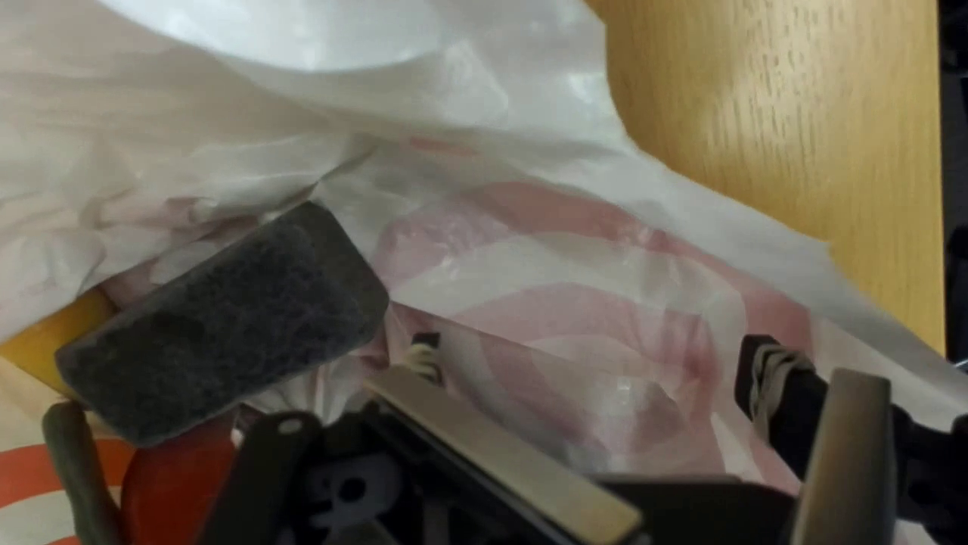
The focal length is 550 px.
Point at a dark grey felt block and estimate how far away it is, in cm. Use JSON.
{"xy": [227, 325], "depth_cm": 19.1}
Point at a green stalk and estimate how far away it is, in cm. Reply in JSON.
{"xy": [79, 472], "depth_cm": 21.0}
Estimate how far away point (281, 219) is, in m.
0.18
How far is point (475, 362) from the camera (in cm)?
23.1
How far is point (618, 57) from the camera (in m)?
0.20
